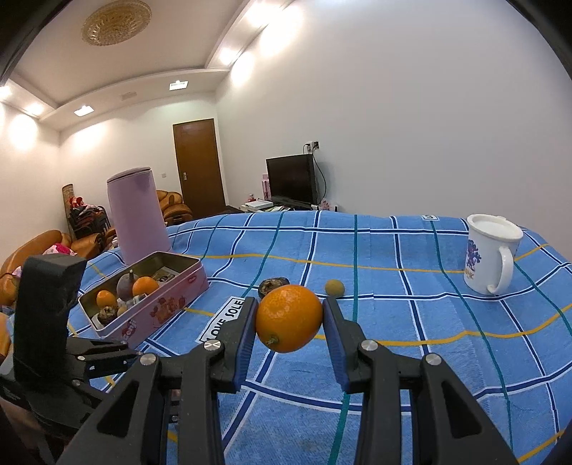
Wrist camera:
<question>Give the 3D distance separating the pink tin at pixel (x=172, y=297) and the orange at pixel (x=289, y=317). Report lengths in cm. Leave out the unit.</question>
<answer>24</answer>
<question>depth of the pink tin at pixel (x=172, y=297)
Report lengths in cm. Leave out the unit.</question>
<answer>27</answer>
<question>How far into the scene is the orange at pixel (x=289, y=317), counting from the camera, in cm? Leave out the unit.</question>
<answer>10</answer>
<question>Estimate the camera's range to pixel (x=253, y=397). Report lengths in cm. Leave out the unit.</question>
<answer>15</answer>
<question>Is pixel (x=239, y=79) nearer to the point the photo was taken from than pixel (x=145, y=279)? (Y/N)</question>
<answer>N</answer>
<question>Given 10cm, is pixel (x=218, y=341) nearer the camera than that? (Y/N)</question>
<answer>Y</answer>
